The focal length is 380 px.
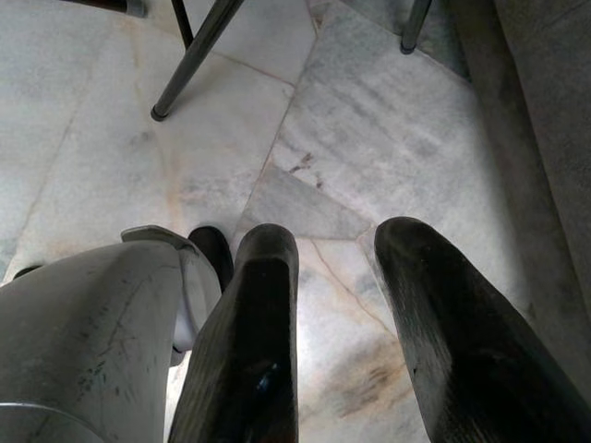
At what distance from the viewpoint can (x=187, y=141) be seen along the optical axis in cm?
62.3

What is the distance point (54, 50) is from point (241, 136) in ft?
1.075

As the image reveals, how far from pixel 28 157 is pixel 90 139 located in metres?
0.105

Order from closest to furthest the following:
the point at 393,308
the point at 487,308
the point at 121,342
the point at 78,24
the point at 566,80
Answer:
the point at 487,308 < the point at 393,308 < the point at 121,342 < the point at 566,80 < the point at 78,24

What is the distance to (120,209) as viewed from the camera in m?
0.620

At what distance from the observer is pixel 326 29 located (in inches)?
25.14

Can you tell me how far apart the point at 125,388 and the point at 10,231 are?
630mm

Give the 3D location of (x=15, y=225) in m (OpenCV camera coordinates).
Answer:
(-0.463, 0.013, 0.612)

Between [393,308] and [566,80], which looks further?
[566,80]

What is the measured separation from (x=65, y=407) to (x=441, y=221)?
2.134ft

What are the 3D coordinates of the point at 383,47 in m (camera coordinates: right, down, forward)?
(0.152, -0.298, 0.649)

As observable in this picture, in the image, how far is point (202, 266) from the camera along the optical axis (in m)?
0.372

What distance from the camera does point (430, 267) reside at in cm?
7.3

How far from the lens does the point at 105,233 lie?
62.0cm

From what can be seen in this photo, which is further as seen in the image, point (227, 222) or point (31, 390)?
point (227, 222)

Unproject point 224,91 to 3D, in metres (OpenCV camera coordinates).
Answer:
(-0.120, -0.212, 0.626)

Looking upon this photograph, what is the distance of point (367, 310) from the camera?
65.6 cm

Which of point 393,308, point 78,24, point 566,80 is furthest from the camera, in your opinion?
point 78,24

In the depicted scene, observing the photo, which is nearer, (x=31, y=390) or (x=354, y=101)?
(x=31, y=390)

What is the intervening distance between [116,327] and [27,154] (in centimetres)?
60.7

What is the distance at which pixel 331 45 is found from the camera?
64.1 centimetres

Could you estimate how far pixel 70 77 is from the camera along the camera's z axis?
1.976ft

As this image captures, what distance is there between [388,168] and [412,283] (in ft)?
1.986
